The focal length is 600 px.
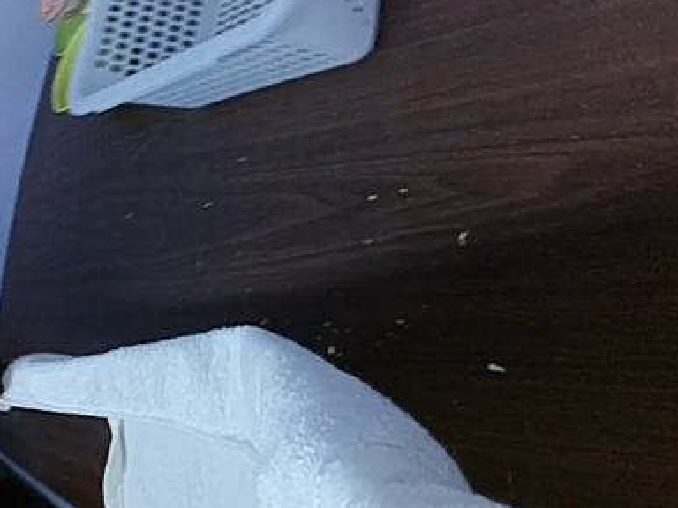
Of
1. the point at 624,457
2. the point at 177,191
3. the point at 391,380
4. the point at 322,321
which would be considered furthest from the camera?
the point at 177,191

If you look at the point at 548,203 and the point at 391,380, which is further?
the point at 391,380

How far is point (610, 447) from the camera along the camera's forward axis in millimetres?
231

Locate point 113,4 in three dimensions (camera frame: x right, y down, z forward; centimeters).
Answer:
(-18.7, -20.5, 44.1)

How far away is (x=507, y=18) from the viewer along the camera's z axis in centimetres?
30.3

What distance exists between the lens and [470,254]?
0.295 meters

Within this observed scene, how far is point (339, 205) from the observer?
35.9cm

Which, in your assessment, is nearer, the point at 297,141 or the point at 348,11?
the point at 348,11

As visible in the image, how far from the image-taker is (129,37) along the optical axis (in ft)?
1.472

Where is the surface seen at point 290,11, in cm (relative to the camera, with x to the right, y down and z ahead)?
(-2.4, -11.9, 27.8)

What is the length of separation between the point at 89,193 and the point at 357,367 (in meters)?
0.407

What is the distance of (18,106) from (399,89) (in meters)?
0.740

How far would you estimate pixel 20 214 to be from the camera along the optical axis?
750mm

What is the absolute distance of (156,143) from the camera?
520mm

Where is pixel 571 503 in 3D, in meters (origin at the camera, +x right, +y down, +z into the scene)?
(0.102, 0.111, 0.236)

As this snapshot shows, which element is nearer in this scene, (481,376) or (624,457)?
(624,457)

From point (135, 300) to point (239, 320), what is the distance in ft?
0.470

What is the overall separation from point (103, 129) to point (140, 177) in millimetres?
124

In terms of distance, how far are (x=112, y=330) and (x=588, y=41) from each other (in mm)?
445

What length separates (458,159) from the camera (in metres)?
0.310

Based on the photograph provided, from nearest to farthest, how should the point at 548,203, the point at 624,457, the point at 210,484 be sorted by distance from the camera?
the point at 624,457, the point at 548,203, the point at 210,484

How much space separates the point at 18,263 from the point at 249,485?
52.9 centimetres

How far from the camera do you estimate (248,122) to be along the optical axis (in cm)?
43.5
